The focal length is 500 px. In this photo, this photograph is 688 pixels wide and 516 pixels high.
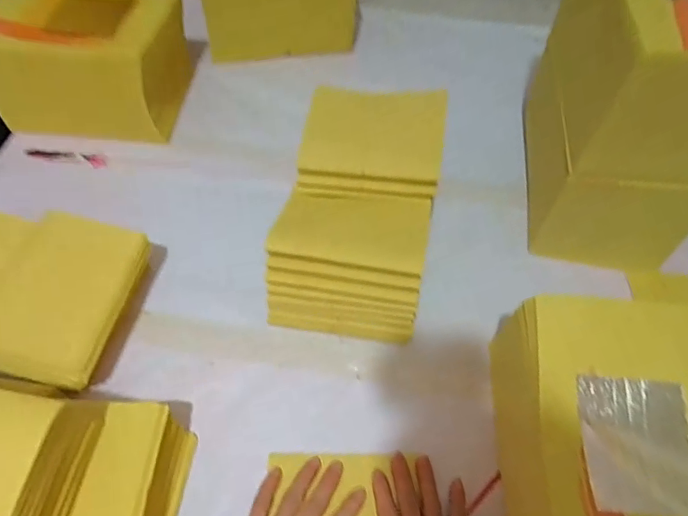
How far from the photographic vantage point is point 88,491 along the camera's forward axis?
1.342 feet

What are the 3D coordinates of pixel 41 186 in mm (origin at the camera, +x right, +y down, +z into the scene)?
(-399, -94, 651)

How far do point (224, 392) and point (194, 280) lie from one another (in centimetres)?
18.6

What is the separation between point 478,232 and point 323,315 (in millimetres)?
226

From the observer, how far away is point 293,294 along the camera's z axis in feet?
1.758

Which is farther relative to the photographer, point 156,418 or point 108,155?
point 108,155

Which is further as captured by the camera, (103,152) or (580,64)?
(103,152)

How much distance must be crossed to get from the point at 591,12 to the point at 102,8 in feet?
2.151

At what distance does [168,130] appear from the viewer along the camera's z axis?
0.719 meters

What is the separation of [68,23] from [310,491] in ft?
2.309

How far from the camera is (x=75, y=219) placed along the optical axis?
0.548 meters

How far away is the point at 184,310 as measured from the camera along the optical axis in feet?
2.129

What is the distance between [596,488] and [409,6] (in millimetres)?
850

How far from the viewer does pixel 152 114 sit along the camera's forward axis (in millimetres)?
678

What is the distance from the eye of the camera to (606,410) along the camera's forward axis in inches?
15.62

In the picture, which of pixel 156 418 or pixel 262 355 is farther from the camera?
pixel 262 355

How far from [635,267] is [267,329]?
0.455 meters

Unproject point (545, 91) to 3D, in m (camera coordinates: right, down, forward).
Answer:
(0.250, -0.207, 0.617)

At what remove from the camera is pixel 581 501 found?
361 mm

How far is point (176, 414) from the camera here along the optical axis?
514 mm

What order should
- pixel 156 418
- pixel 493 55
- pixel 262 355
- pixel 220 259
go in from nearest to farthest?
pixel 156 418 < pixel 262 355 < pixel 220 259 < pixel 493 55

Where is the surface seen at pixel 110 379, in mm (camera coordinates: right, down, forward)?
(-251, 130, 529)

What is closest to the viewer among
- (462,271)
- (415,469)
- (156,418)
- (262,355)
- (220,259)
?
(156,418)
